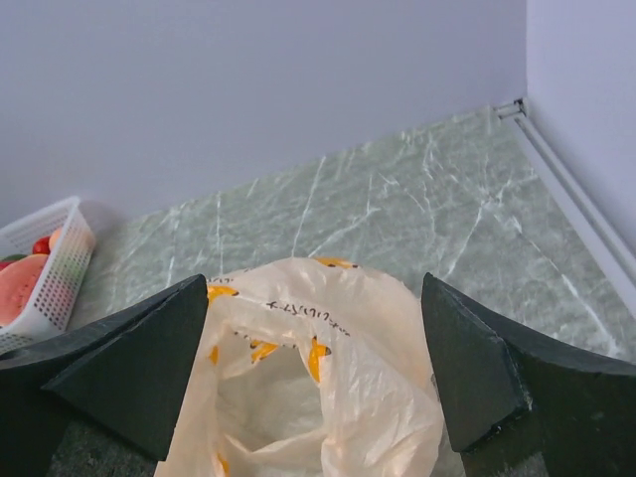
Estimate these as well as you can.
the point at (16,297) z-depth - 25.8 inches.
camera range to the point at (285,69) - 26.2 inches.
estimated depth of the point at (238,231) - 28.6 inches.
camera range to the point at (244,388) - 18.7 inches.
